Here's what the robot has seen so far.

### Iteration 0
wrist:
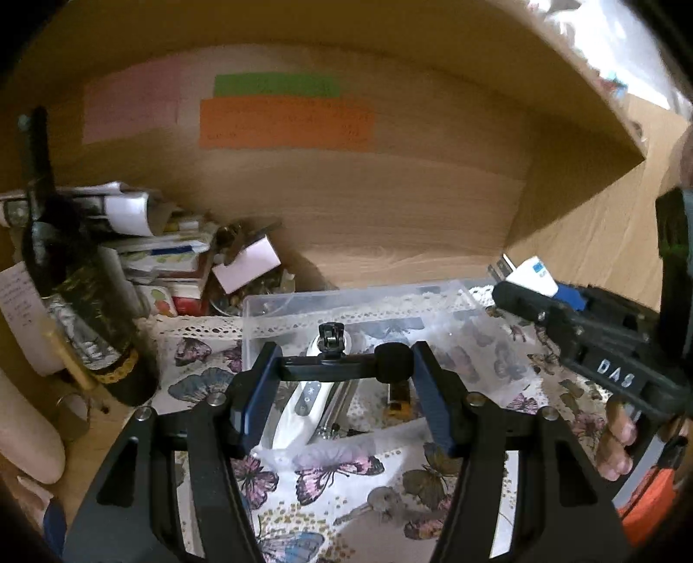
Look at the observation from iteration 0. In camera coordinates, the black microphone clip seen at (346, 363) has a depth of 11.6 centimetres.

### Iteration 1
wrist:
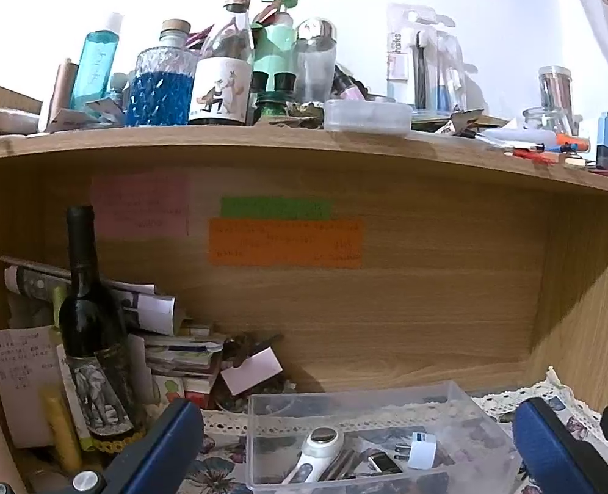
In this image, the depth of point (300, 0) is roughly 46.7 centimetres.
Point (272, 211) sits 49.2 centimetres from the camera.
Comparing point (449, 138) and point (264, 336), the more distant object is point (264, 336).
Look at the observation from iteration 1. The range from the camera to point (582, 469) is 5.4 centimetres.
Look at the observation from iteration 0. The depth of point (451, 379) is 8.6 centimetres.
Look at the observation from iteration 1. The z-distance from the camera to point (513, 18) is 49.0 centimetres.
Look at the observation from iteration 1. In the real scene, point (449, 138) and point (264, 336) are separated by 35.8 centimetres, point to point.
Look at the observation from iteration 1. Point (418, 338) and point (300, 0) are 54.1 centimetres apart.
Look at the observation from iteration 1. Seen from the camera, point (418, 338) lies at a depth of 53.4 centimetres.
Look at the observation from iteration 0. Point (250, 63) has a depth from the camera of 20.5 centimetres.
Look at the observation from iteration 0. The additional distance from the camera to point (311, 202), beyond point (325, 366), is 21.6 centimetres.
